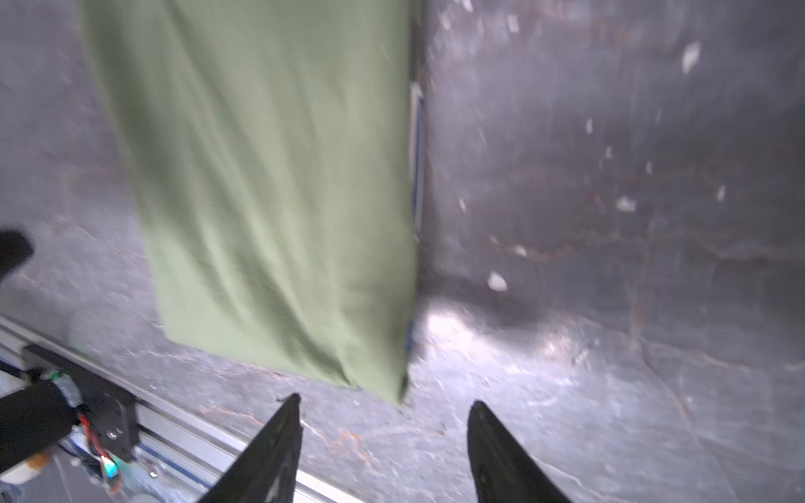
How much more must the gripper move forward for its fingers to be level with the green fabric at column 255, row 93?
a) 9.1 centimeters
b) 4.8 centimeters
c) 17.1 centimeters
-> a) 9.1 centimeters
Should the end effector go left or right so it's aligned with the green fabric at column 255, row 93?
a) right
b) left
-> b) left
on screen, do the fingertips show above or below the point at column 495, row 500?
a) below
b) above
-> b) above
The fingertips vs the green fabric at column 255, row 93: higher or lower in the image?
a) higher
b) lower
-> b) lower
